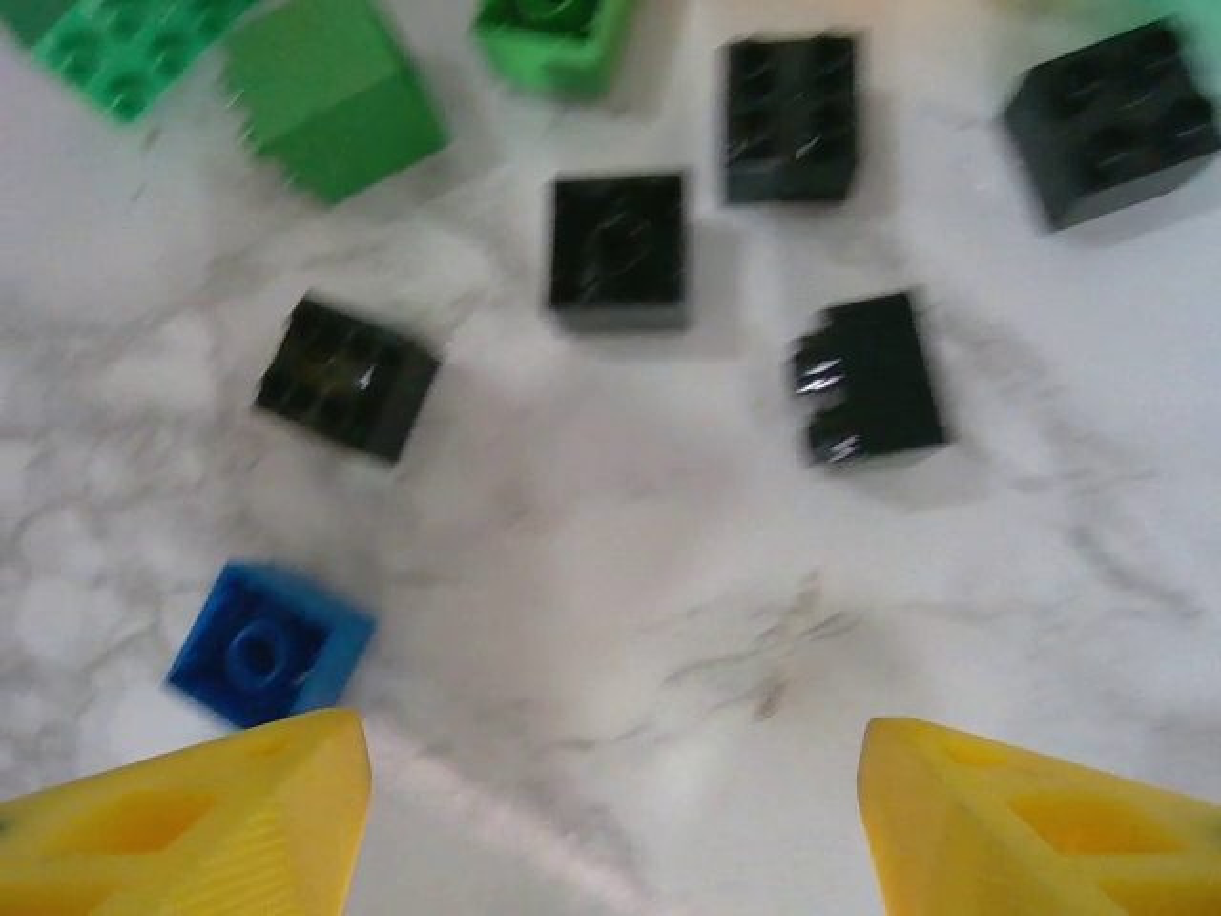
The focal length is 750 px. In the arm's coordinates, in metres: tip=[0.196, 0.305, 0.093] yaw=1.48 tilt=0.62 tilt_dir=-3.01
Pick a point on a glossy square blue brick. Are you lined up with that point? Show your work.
Glossy square blue brick: at (273, 647)
Going straight down, the gripper lands at: (672, 682)
Gap right in the picture ≈ -0.092 m
Gap up in the picture ≈ 0.007 m
Picture right, in the arm's axes = (cos(yaw), sin(yaw)) = (cos(1.48), sin(1.48)) = (0.091, 0.996)
Picture up, in the arm's axes = (-sin(yaw), cos(yaw)) = (-0.996, 0.091)
Move = gap right · picture right + gap up · picture up = -0.092 · (0.091, 0.996) + 0.007 · (-0.996, 0.091) = (-0.015, -0.091) m
New position = tip + move = (0.196, 0.305) + (-0.015, -0.091) = (0.181, 0.214) m
Length of the move = √((-0.015)² + (-0.091)²) = 0.092 m
Lined up (within 0.02 m)? 0.092 ≥ 0.02, so no
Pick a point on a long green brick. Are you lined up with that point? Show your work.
Long green brick: at (332, 94)
Going straight down, the gripper lands at: (672, 682)
Gap right in the picture ≈ -0.073 m
Gap up in the picture ≈ 0.132 m
Picture right, in the arm's axes = (cos(yaw), sin(yaw)) = (cos(1.48), sin(1.48)) = (0.091, 0.996)
Picture up, in the arm's axes = (-sin(yaw), cos(yaw)) = (-0.996, 0.091)
Move = gap right · picture right + gap up · picture up = -0.073 · (0.091, 0.996) + 0.132 · (-0.996, 0.091) = (-0.138, -0.061) m
New position = tip + move = (0.196, 0.305) + (-0.138, -0.061) = (0.058, 0.244) m
Length of the move = √((-0.138)² + (-0.061)²) = 0.151 m
Lined up (within 0.02 m)? 0.151 ≥ 0.02, so no
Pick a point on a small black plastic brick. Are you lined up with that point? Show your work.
Small black plastic brick: at (1109, 123)
Going straight down, the gripper lands at: (672, 682)
Gap right in the picture ≈ 0.093 m
Gap up in the picture ≈ 0.116 m
Picture right, in the arm's axes = (cos(yaw), sin(yaw)) = (cos(1.48), sin(1.48)) = (0.091, 0.996)
Picture up, in the arm's axes = (-sin(yaw), cos(yaw)) = (-0.996, 0.091)
Move = gap right · picture right + gap up · picture up = 0.093 · (0.091, 0.996) + 0.116 · (-0.996, 0.091) = (-0.107, 0.103) m
New position = tip + move = (0.196, 0.305) + (-0.107, 0.103) = (0.089, 0.408) m
Length of the move = √((-0.107)² + 0.103²) = 0.149 m
Lined up (within 0.02 m)? 0.149 ≥ 0.02, so no
